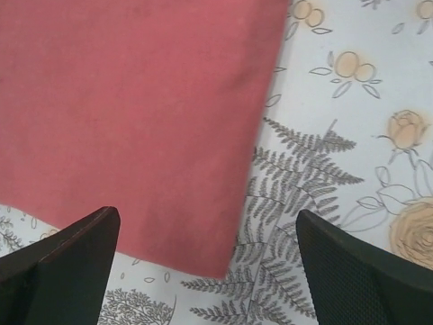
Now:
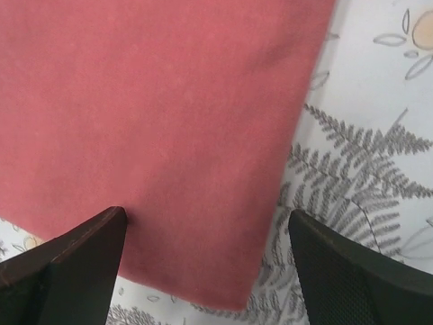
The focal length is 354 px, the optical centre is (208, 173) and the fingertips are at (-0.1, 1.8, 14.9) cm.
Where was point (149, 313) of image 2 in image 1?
[146, 293]
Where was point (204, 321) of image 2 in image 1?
[192, 297]
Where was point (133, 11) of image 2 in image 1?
[139, 51]
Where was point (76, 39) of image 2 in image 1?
[95, 71]
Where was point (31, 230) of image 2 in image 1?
[50, 221]
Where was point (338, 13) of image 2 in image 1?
[284, 54]
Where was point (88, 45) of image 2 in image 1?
[105, 75]
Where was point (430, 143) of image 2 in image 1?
[354, 143]
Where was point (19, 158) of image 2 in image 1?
[44, 162]
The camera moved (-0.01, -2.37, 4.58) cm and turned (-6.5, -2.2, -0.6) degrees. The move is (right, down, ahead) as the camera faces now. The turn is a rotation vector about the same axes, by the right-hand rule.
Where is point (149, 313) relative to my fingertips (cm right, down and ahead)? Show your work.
In image 1: (146, 293)
Lens distortion: small
Without the rotation = (146, 293) rotated by (6.5, 2.2, 0.6) degrees = (161, 249)
Shift in y = 249 - 313 = -64 px
Pixels from centre = 249 - 173 = 76 px
Depth = (focal length * move down - pixels from centre * move ahead) / shift = (354 * (-2.37) - 76 * 4.58) / (-64) = (-838.98 - 348.08) / (-64) = -1187.06 / (-64) = 18.5 cm
Right of the camera = (x - centre x) * depth / focal length = (149 - 208) * 18.5 / 354 = -3.1 cm
Down from the camera = (y - centre y) * depth / focal length = (313 - 173) * 18.5 / 354 = 7.3 cm
Offset = (right, down, depth) - fingertips = (-3.1, 7.3, 18.5) - (-0.1, 1.8, 14.9) = (-3.0, 5.5, 3.6) cm
Between the fingers? no
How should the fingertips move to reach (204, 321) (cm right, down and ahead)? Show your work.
In image 1: (192, 297)
Lens distortion: small
Without the rotation = (192, 297) rotated by (6.5, 2.2, 0.6) degrees = (205, 253)
Shift in y = 253 - 321 = -68 px
Pixels from centre = 253 - 173 = 80 px
Depth = (focal length * move down - pixels from centre * move ahead) / shift = (354 * (-2.37) - 80 * 4.58) / (-68) = (-838.98 - 366.4) / (-68) = -1205.38 / (-68) = 17.7 cm
Right of the camera = (x - centre x) * depth / focal length = (204 - 208) * 17.7 / 354 = -0.2 cm
Down from the camera = (y - centre y) * depth / focal length = (321 - 173) * 17.7 / 354 = 7.4 cm
Offset = (right, down, depth) - fingertips = (-0.2, 7.4, 17.7) - (-0.1, 1.8, 14.9) = (-0.1, 5.6, 2.8) cm
Between the fingers? no
